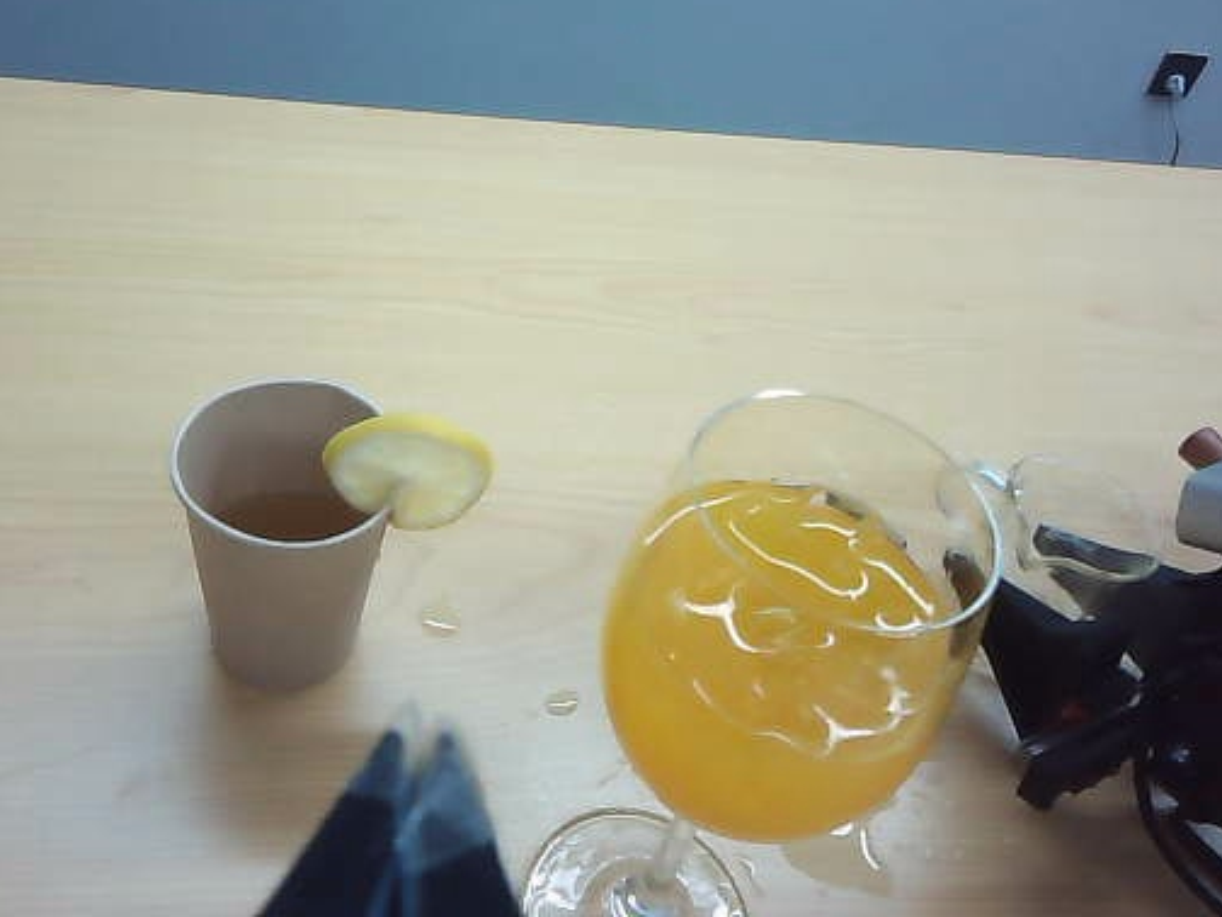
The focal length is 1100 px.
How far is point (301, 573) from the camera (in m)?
0.340
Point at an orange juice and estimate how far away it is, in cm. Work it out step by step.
Position in the image: (781, 685)
Opposite edges: (618, 585), (931, 741)
Apparent size = sqrt((931 - 618)**2 + (741 - 585)**2) = 350 px
True size ~ 7.8 cm
Distance from the camera = focal length * true size / apparent size = 1100 * 7.8 / 350 = 24.5 cm
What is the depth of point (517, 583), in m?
0.446
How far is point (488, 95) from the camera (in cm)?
178.1
